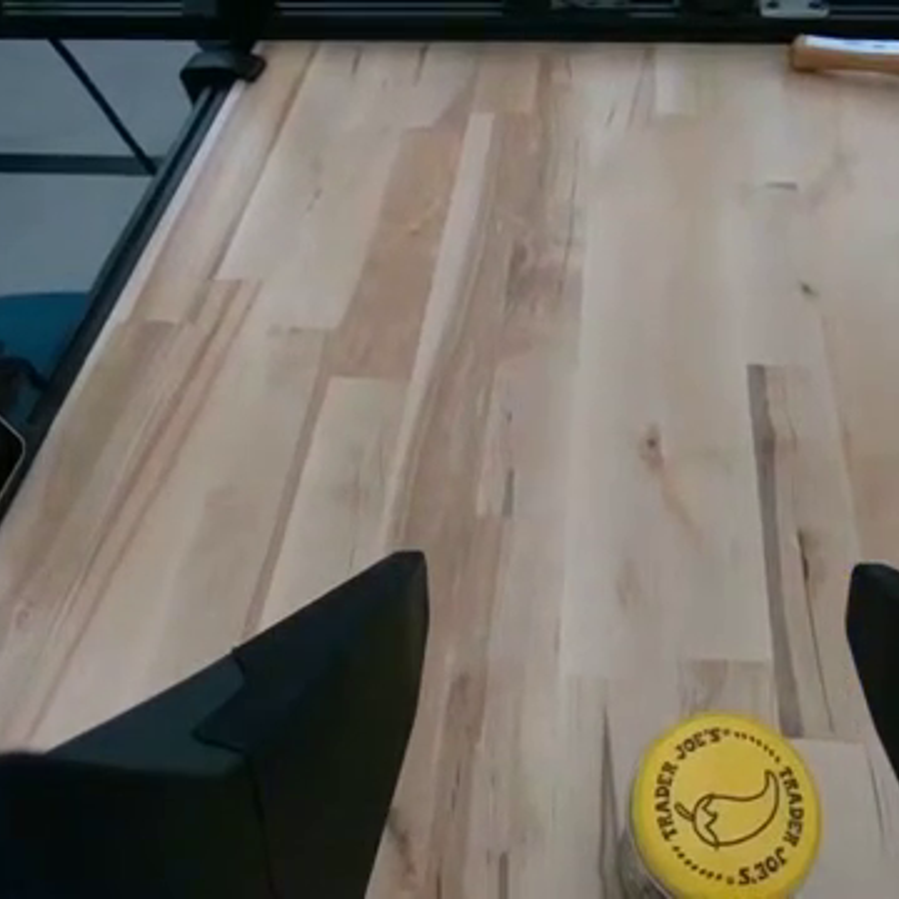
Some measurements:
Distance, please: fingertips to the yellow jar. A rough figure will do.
122 mm

